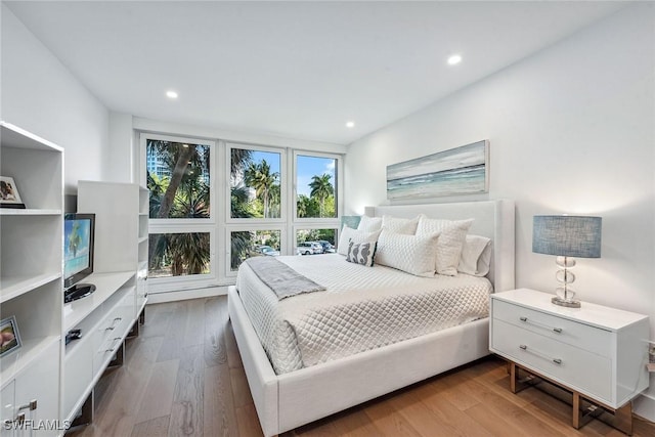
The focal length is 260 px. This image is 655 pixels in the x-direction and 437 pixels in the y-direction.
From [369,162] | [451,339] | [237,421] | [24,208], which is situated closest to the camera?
[24,208]

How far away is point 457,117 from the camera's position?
8.95 feet

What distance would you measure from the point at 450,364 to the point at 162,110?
12.9 feet

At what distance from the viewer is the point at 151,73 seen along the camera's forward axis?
92.5 inches

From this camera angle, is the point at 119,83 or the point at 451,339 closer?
the point at 451,339

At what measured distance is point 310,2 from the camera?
1576 millimetres

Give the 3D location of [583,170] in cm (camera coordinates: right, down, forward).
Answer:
(179, -34, 184)

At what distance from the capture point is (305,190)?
15.2 feet

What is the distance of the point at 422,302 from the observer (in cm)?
186

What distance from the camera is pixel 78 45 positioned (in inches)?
77.5

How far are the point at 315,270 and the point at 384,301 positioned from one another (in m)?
0.83

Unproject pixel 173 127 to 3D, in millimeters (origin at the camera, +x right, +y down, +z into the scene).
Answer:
(-2097, -1240, 3592)

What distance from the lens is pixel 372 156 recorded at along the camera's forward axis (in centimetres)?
410

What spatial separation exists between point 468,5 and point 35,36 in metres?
2.93

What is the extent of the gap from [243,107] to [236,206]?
5.15ft

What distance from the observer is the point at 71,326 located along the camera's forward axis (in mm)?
1347

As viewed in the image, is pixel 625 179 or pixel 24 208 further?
pixel 625 179

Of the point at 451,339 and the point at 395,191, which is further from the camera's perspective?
the point at 395,191

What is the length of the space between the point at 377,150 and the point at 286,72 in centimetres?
201

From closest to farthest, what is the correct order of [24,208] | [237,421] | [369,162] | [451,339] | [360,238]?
[24,208], [237,421], [451,339], [360,238], [369,162]

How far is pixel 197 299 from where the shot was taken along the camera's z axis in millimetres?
3750

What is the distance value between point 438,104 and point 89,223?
3552mm

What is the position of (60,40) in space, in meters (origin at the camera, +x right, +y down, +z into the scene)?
(-1.93, -1.29, 1.91)
